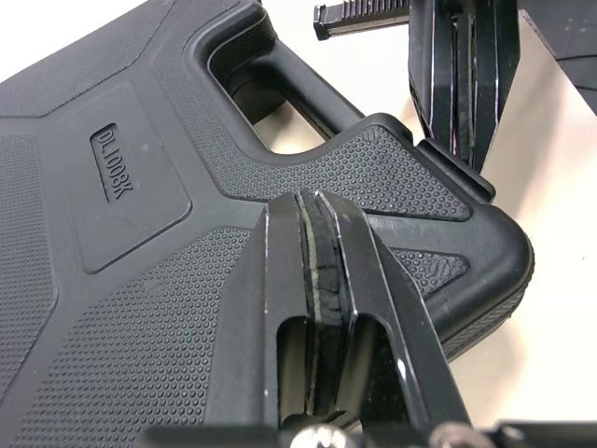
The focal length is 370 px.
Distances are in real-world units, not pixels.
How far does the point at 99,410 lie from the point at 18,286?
0.201 feet

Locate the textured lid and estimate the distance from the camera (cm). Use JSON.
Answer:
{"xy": [112, 186], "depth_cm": 14.1}

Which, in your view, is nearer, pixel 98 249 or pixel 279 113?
pixel 98 249

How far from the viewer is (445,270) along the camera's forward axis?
96mm

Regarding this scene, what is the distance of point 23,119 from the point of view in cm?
17.9

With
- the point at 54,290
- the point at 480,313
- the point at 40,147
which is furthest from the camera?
the point at 40,147

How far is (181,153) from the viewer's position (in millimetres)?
138

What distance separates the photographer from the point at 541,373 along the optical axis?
115 millimetres

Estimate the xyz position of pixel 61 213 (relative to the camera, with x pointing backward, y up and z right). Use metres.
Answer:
(-0.142, 0.004, -0.092)

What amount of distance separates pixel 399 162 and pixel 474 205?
2.5cm

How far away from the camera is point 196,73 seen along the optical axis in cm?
16.0

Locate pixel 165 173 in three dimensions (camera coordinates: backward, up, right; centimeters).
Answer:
(-13.6, 1.8, -4.9)

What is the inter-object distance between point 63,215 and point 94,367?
65 millimetres

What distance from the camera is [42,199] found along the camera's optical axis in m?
0.149

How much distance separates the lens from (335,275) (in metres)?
0.064

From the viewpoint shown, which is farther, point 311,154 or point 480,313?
point 311,154

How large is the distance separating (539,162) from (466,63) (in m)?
0.060

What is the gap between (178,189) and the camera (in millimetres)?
130
